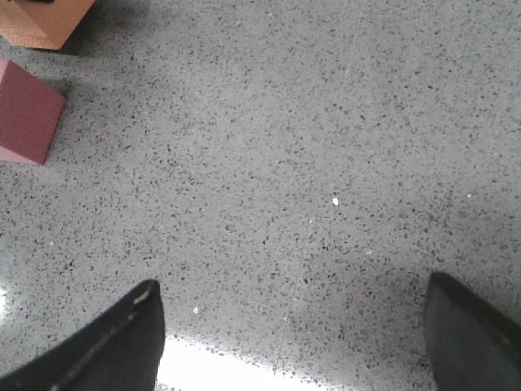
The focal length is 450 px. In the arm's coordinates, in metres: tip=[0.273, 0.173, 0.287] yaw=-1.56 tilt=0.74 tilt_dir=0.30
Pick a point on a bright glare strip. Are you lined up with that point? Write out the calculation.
Bright glare strip: pixel (241, 385)
Spot straight below the gripper: (376, 333)
Offset right in the picture ≈ -0.084 m
Offset up in the picture ≈ -0.028 m
Picture right, in the arm's axes = (cos(yaw), sin(yaw)) = (cos(-1.56), sin(-1.56)) = (0.011, -1.000)
Picture up, in the arm's axes = (-sin(yaw), cos(yaw)) = (1.000, 0.011)
Move = offset right · picture right + offset up · picture up = -0.084 · (0.011, -1.000) + (-0.028) · (1.000, 0.011) = (-0.029, 0.084) m
New position = tip + move = (0.273, 0.173) + (-0.029, 0.084) = (0.244, 0.257) m
Distance to move = √((-0.029)² + 0.084²) = 0.089 m
Lined up (within 0.02 m)? 0.089 ≥ 0.02, so no
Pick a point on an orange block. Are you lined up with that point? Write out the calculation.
Orange block: pixel (30, 23)
Spot straight below the gripper: (376, 333)
Offset right in the picture ≈ -0.229 m
Offset up in the picture ≈ 0.219 m
Picture right, in the arm's axes = (cos(yaw), sin(yaw)) = (cos(-1.56), sin(-1.56)) = (0.011, -1.000)
Picture up, in the arm's axes = (-sin(yaw), cos(yaw)) = (1.000, 0.011)
Move = offset right · picture right + offset up · picture up = -0.229 · (0.011, -1.000) + 0.219 · (1.000, 0.011) = (0.216, 0.231) m
New position = tip + move = (0.273, 0.173) + (0.216, 0.231) = (0.489, 0.404) m
Distance to move = √(0.216² + 0.231²) = 0.316 m
Lined up (within 0.02 m)? 0.316 ≥ 0.02, so no
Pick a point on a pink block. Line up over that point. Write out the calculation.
Pink block: pixel (31, 106)
Spot straight below the gripper: (376, 333)
Offset right in the picture ≈ -0.236 m
Offset up in the picture ≈ 0.165 m
Picture right, in the arm's axes = (cos(yaw), sin(yaw)) = (cos(-1.56), sin(-1.56)) = (0.011, -1.000)
Picture up, in the arm's axes = (-sin(yaw), cos(yaw)) = (1.000, 0.011)
Move = offset right · picture right + offset up · picture up = -0.236 · (0.011, -1.000) + 0.165 · (1.000, 0.011) = (0.162, 0.238) m
New position = tip + move = (0.273, 0.173) + (0.162, 0.238) = (0.435, 0.411) m
Distance to move = √(0.162² + 0.238²) = 0.288 m
Already lined up (within 0.02 m)? 0.288 ≥ 0.02, so no
